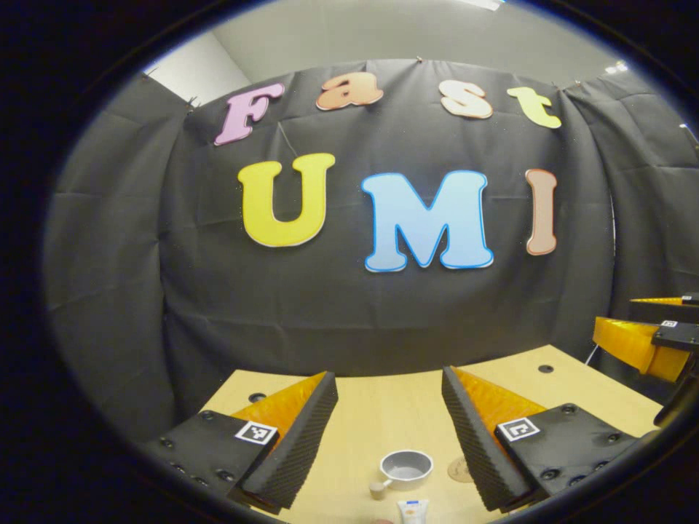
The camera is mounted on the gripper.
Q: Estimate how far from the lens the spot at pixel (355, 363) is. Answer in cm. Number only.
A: 69
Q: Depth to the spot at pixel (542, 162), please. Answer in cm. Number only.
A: 53
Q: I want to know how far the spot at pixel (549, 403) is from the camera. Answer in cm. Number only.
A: 29
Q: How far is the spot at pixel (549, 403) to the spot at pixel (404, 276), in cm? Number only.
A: 59
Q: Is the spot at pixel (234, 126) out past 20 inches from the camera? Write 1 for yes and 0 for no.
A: 1
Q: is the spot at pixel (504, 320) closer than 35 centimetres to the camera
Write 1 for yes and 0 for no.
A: 0
